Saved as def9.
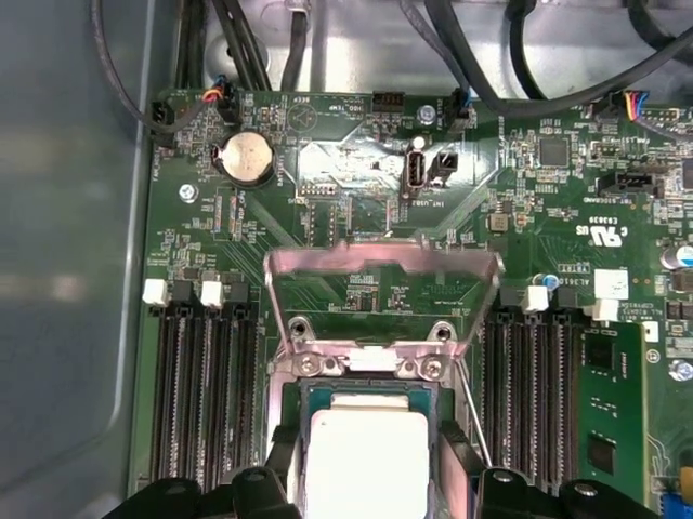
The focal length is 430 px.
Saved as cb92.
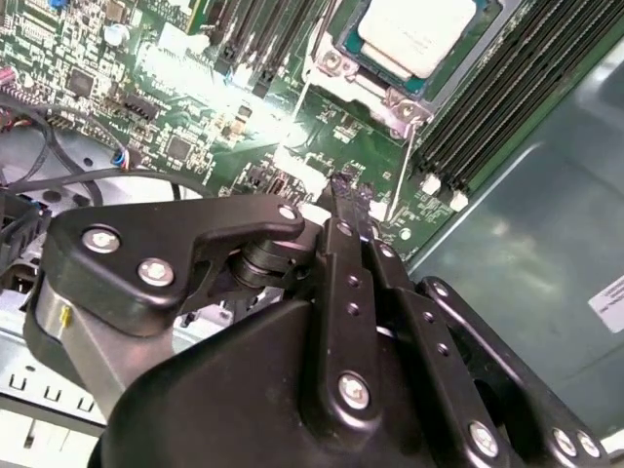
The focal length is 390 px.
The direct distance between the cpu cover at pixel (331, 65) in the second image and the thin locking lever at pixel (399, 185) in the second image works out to 7.9cm.
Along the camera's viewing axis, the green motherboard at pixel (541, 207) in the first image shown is 17.0cm out.
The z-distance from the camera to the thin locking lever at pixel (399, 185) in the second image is 22.8cm.
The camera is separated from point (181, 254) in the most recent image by 7.8cm.
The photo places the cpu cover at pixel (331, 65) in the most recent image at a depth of 18.9cm.
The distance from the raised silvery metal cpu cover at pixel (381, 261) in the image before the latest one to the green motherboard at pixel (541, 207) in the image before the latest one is 6.8cm.
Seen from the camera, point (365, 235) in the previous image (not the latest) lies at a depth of 16.9cm.
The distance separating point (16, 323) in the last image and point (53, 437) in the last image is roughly 36.9cm.
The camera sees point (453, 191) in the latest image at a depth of 21.6cm.
